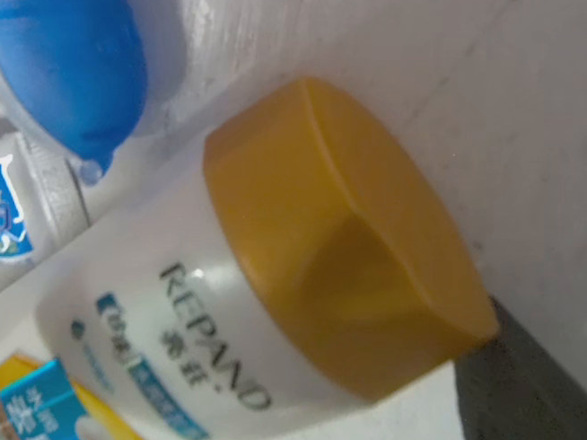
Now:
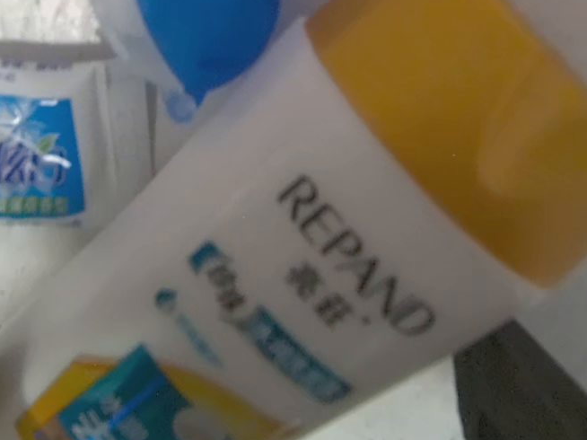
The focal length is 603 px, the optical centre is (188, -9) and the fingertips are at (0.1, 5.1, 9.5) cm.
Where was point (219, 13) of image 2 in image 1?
[85, 97]
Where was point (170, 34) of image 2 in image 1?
[51, 118]
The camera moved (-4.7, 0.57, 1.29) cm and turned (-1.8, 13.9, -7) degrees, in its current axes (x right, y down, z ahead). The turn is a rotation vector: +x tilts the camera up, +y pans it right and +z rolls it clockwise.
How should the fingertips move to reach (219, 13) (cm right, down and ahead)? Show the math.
Same point in image 1: (85, 97)
Lens distortion: small
Corrected for the turn = (85, 97) rotated by (1.8, -13.9, 7) degrees = (-86, 61)
Parallax in x = -86 − 219 = -305 px
Pixels from centre = -86 − 188 = -274 px
Depth = (focal length × move right − pixels from centre × move ahead) ÷ parallax = (603 × (-4.7) − (-274) × 1.29) ÷ (-305) = (-2834.1 − (-353.46)) ÷ (-305) = -2480.64 ÷ (-305) = 8.1 cm
Right of the camera = (x − centre x) × depth ÷ focal length = (219 − 188) × 8.1 ÷ 603 = 0.4 cm
Down from the camera = (y − centre y) × depth ÷ focal length = (13 − (-9)) × 8.1 ÷ 603 = 0.3 cm
Offset = (right, down, depth) − fingertips = (0.4, 0.3, 8.1) − (0.1, 5.1, 9.5) = (0.3, -4.8, -1.4) cm
If I closed now, would that point be between the fingertips? no
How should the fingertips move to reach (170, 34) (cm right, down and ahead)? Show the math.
Same point in image 1: (51, 118)
Lens distortion: small
Corrected for the turn = (51, 118) rotated by (1.8, -13.9, 7) degrees = (-129, 81)
Parallax in x = -129 − 170 = -299 px
Pixels from centre = -129 − 188 = -317 px
Depth = (focal length × move right − pixels from centre × move ahead) ÷ parallax = (603 × (-4.7) − (-317) × 1.29) ÷ (-299) = (-2834.1 − (-408.93)) ÷ (-299) = -2425.17 ÷ (-299) = 8.1 cm
Right of the camera = (x − centre x) × depth ÷ focal length = (170 − 188) × 8.1 ÷ 603 = -0.2 cm
Down from the camera = (y − centre y) × depth ÷ focal length = (34 − (-9)) × 8.1 ÷ 603 = 0.6 cm
Offset = (right, down, depth) − fingertips = (-0.2, 0.6, 8.1) − (0.1, 5.1, 9.5) = (-0.3, -4.5, -1.4) cm
If I closed now, would that point be between the fingertips? no
